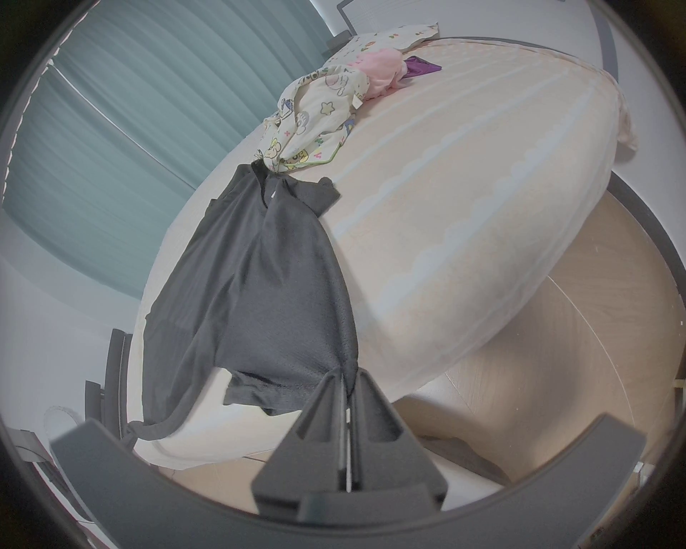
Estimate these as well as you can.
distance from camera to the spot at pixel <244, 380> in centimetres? 13.7
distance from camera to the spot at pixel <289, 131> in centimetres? 21.5
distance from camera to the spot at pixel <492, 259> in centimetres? 10.4
